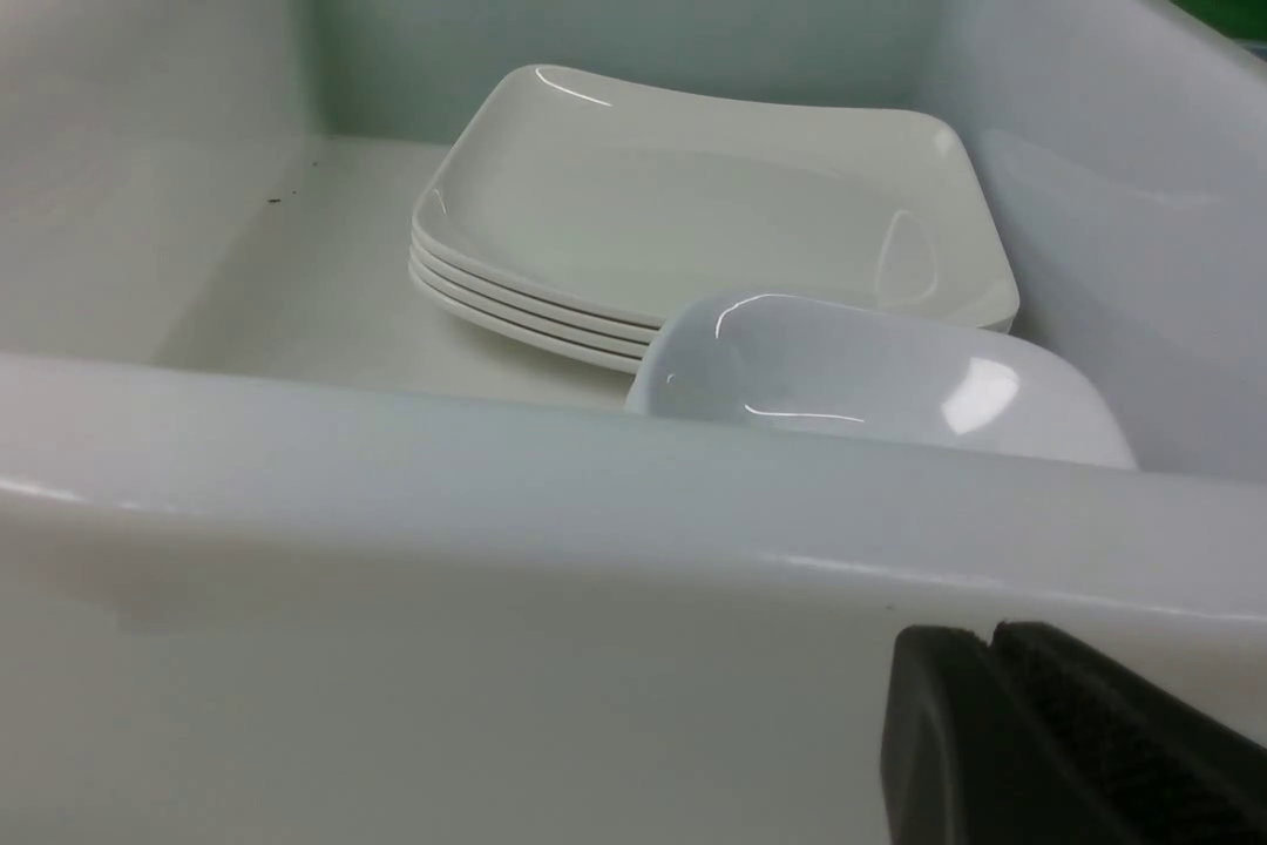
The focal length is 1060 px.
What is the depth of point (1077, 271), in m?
0.389
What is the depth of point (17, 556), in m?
0.130
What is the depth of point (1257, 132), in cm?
30.2
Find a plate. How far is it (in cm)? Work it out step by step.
Pixel: (628, 197)
Endpoints: (435, 175), (1002, 247)
Size in pixels = √((1002 - 435)² + (247 - 175)²) = 572 px
True size ≈ 23.8 cm
Distance = focal length · true size / size in pixels = 1060 · 23.8 / 572 = 44.1 cm
